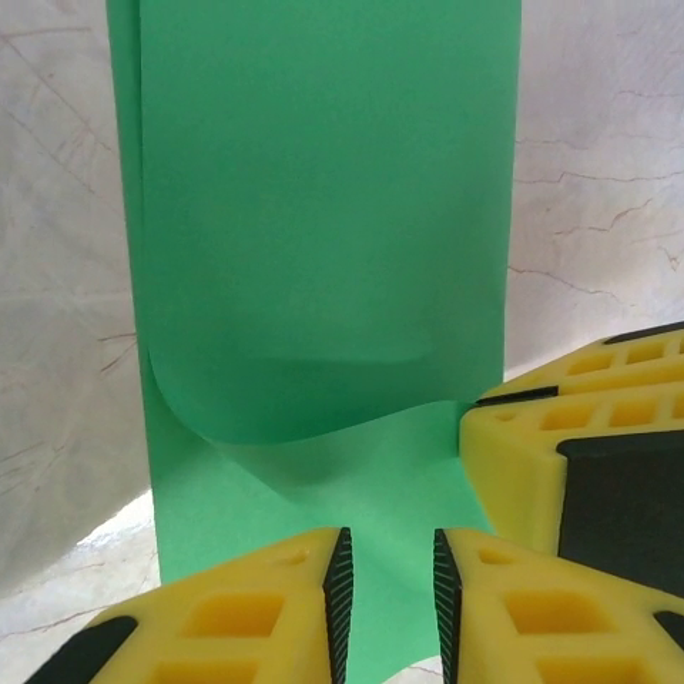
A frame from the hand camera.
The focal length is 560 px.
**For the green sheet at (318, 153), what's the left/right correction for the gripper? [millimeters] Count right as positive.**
-14

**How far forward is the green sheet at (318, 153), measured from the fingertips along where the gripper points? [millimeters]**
47

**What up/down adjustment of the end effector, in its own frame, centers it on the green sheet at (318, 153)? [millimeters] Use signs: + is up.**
+58

